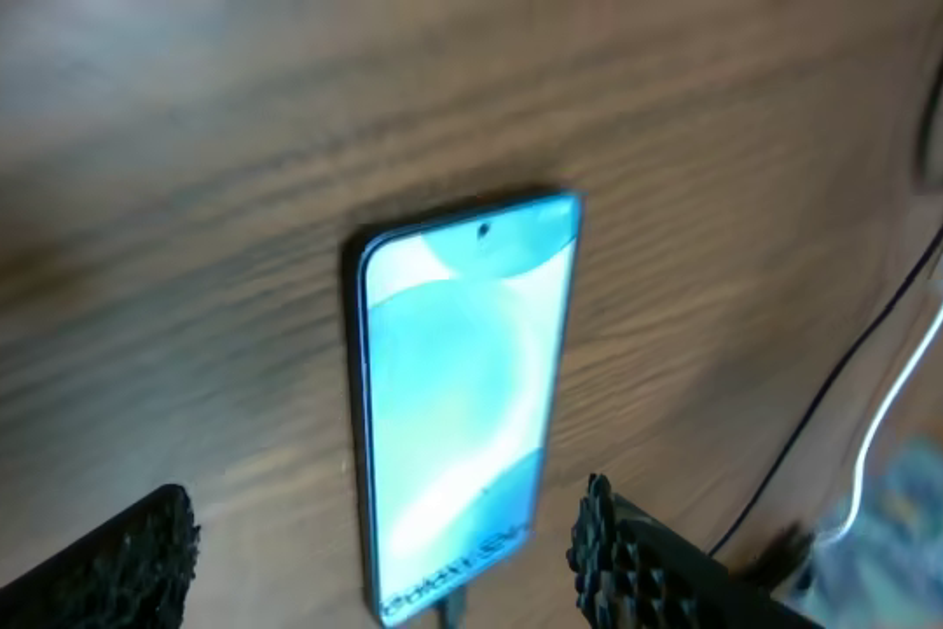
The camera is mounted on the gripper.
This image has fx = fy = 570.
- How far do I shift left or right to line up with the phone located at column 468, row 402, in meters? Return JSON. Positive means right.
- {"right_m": 0.024}
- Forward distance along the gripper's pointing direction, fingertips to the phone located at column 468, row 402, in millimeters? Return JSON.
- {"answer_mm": 77}
